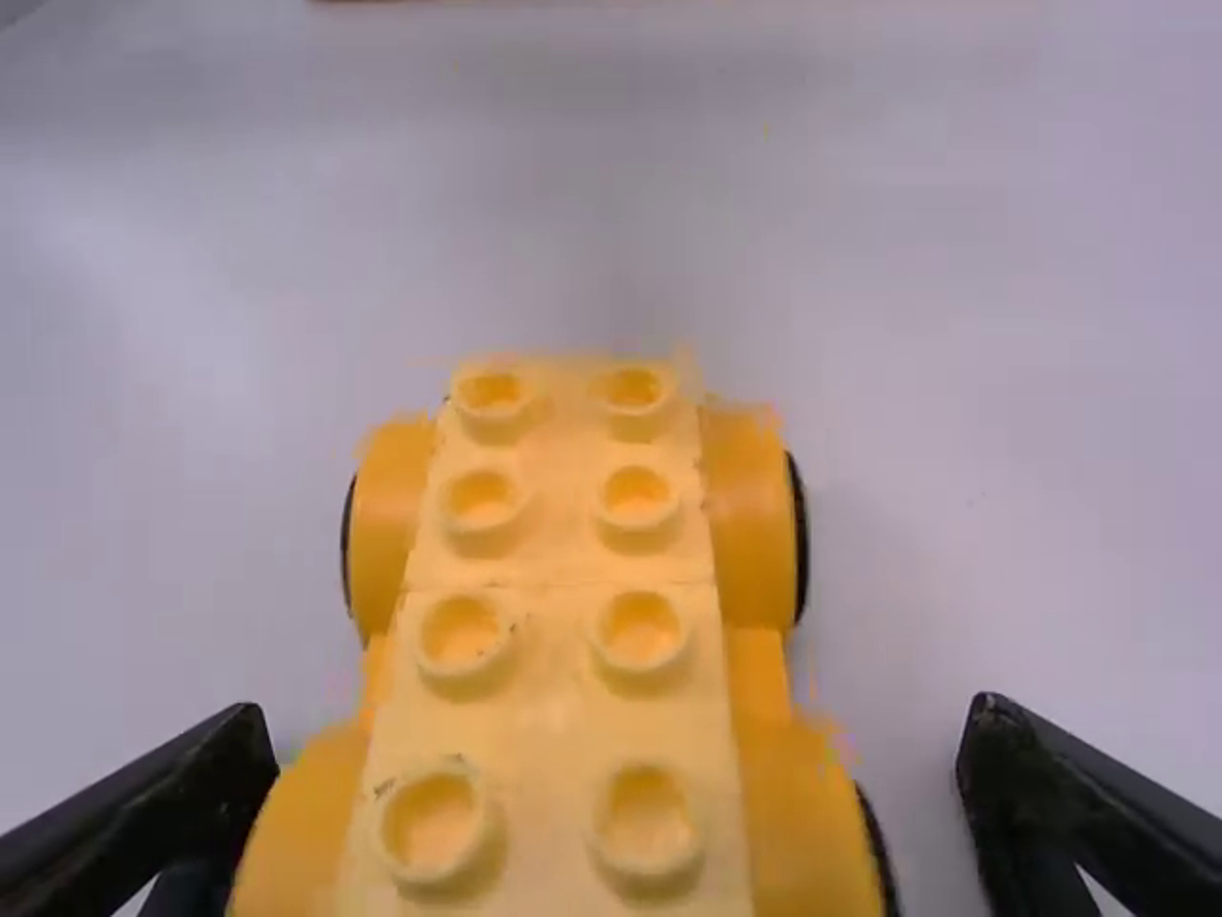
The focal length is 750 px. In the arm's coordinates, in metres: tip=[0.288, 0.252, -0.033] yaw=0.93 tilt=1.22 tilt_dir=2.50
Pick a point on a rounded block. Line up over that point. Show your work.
Rounded block: at (646, 841)
Spot straight below the gripper: (618, 742)
Error right in the picture: about 0.003 m
Error up in the picture: about -0.021 m
Picture right, in the arm's axes = (cos(yaw), sin(yaw)) = (cos(0.93), sin(0.93)) = (0.598, 0.802)
Picture up, in the arm's axes = (-sin(yaw), cos(yaw)) = (-0.802, 0.598)
Move = error right * picture right + error up * picture up = 0.003 * (0.598, 0.802) + (-0.021) * (-0.802, 0.598) = (0.019, -0.010) m
Target = tip + move = (0.288, 0.252) + (0.019, -0.010) = (0.307, 0.242) m
Length of the move = sqrt(0.019^2 + (-0.010)^2) = 0.021 m
Already lined up (within 0.02 m)? 0.021 >= 0.02, so no
